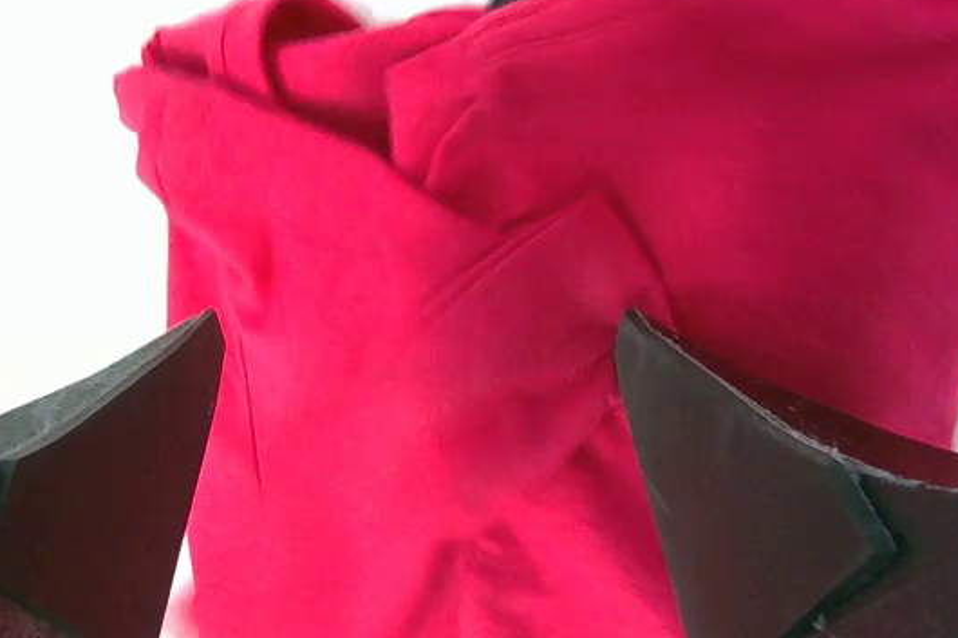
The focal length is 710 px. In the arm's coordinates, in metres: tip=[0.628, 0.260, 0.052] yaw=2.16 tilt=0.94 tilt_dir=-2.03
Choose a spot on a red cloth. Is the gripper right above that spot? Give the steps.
Red cloth: at (732, 132)
Where the gripper would land: (448, 322)
Offset right in the picture ≈ 0.057 m
Offset up in the picture ≈ 0.040 m
Picture right, in the arm's axes = (cos(yaw), sin(yaw)) = (cos(2.16), sin(2.16)) = (-0.556, 0.831)
Picture up, in the arm's axes = (-sin(yaw), cos(yaw)) = (-0.831, -0.556)
Move = offset right · picture right + offset up · picture up = 0.057 · (-0.556, 0.831) + 0.040 · (-0.831, -0.556) = (-0.065, 0.025) m
Target = tip + move = (0.628, 0.260) + (-0.065, 0.025) = (0.563, 0.285) m
Length of the move = √((-0.065)² + 0.025²) = 0.070 m
Lined up (within 0.02 m)? 0.070 ≥ 0.02, so no
